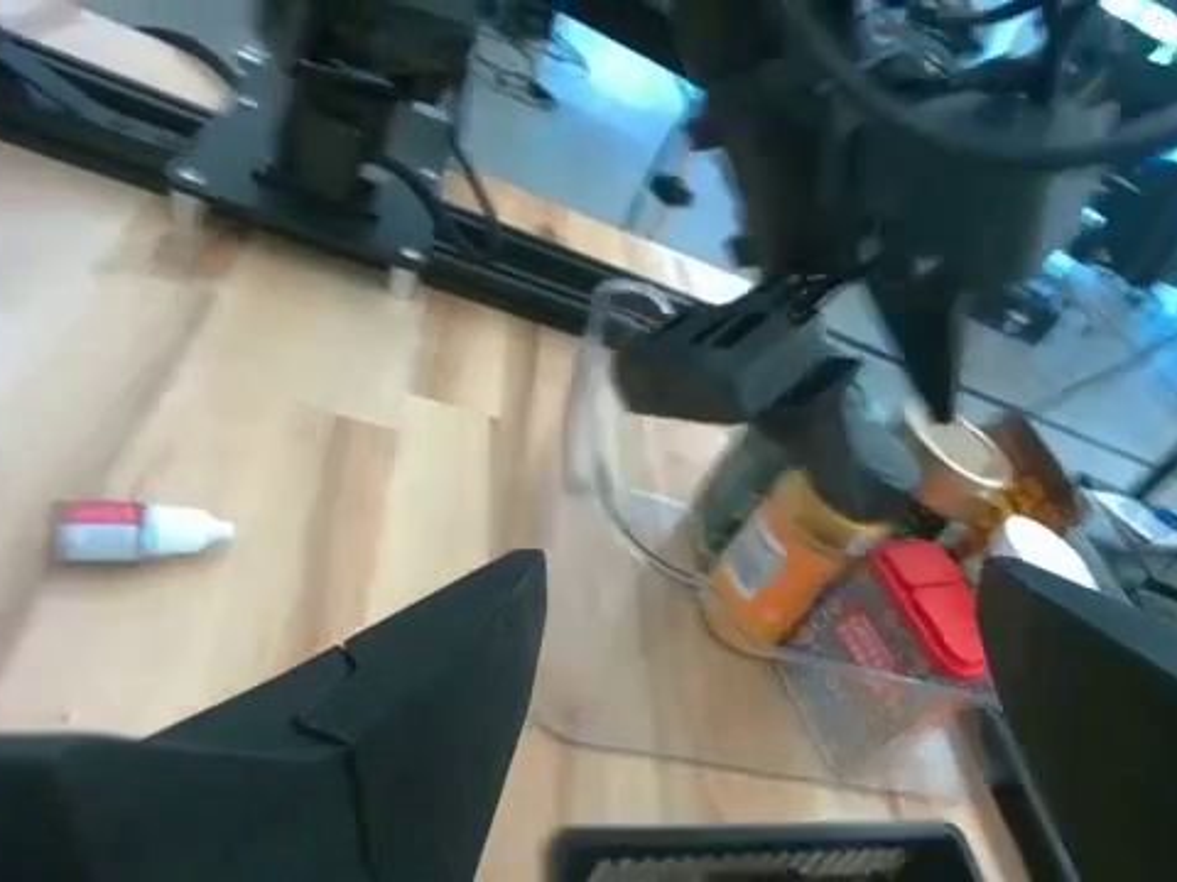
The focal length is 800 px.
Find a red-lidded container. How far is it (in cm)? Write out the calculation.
Location: (891, 621)
Edge pixels: (845, 577), (930, 729)
Span in pixels = √((930 − 845)² + (729 − 577)²) = 174 px
Physical span ≈ 6.8 cm
Distance from the camera = focal length × physical span ÷ span in pixels = 800 × 6.8 ÷ 174 = 31.3 cm
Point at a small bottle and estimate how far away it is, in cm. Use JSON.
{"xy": [111, 530], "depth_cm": 24.9}
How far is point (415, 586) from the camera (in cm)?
30.8
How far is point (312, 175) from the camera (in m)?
0.416
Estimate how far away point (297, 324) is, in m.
0.384
